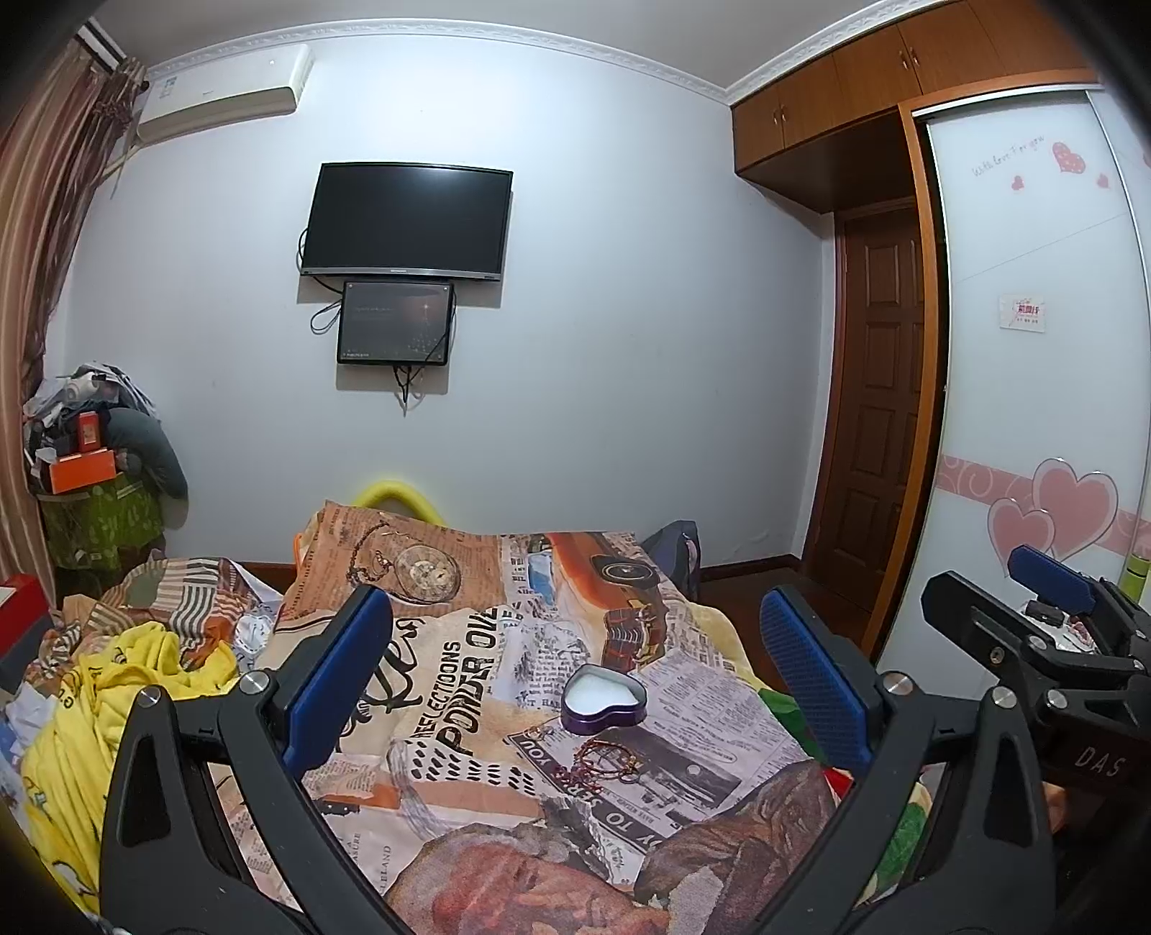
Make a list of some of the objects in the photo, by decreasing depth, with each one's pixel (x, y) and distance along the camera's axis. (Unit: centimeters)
brown wooden door: [878, 361], 172.7 cm
brown wooden door: [757, 129], 148.4 cm
small black monitor: [394, 323], 135.4 cm
black wall-mounted television: [382, 219], 125.5 cm
purple heart-shaped tin: [596, 698], 47.5 cm

